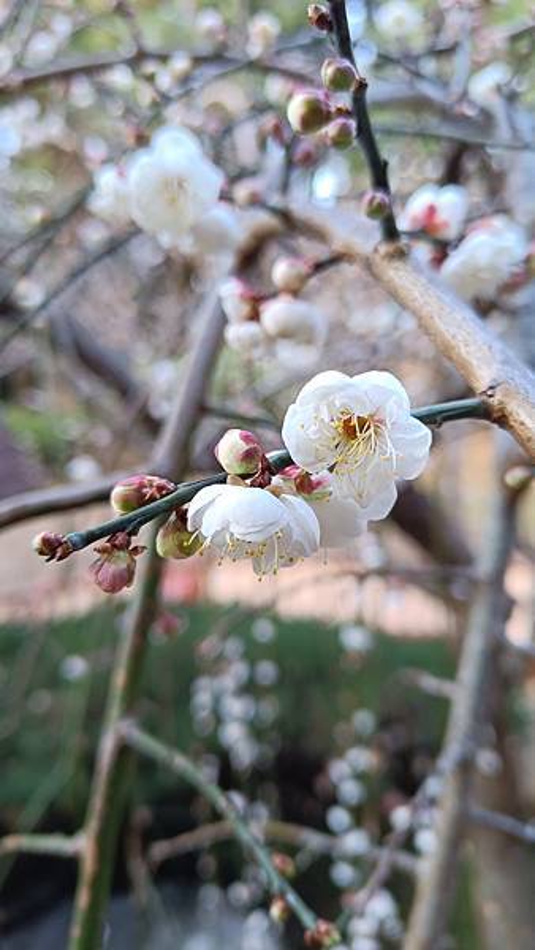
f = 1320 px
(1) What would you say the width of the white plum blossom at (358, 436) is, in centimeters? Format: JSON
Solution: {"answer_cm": 2.3}
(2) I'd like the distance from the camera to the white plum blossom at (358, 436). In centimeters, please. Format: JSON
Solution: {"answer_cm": 21.5}
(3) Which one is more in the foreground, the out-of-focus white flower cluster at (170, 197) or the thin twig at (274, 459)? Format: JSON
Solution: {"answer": "thin twig"}
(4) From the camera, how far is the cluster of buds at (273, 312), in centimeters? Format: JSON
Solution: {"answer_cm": 31.2}
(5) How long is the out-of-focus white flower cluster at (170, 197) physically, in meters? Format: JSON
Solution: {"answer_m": 0.038}
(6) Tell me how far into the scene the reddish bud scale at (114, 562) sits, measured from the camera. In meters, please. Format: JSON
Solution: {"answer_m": 0.205}
